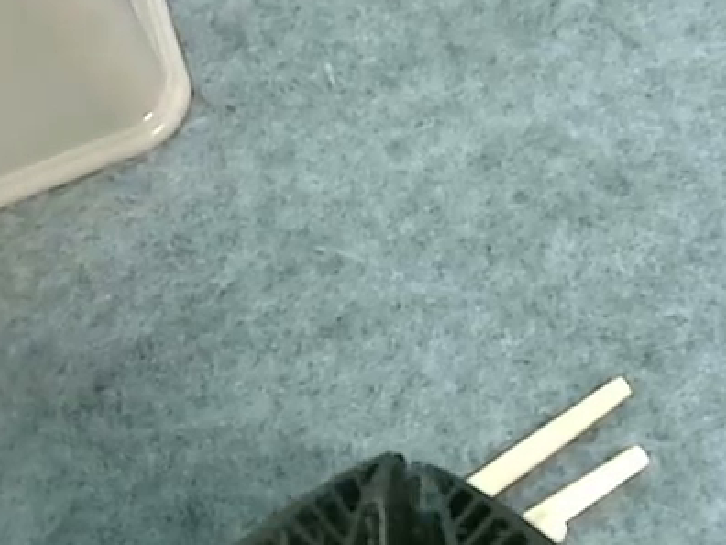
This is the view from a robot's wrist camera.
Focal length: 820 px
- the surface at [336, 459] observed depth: 17.4 cm.
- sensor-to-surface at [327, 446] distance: 17.6 cm.
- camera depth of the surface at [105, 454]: 18.7 cm.
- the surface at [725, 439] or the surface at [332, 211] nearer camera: The surface at [725, 439].
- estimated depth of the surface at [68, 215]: 22.3 cm.
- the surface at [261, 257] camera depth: 20.3 cm.
